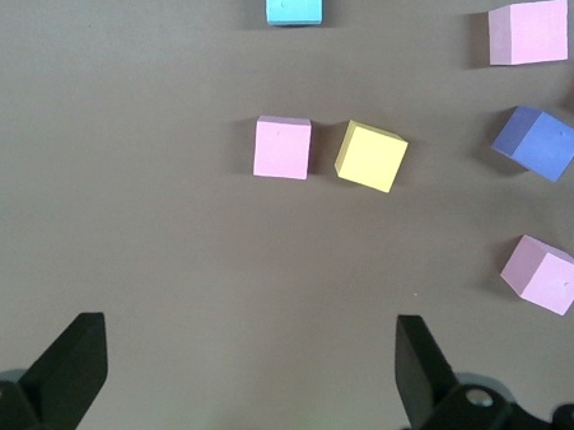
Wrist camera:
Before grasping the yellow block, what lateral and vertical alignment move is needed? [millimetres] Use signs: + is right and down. (110, -34)
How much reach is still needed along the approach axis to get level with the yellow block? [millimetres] 389
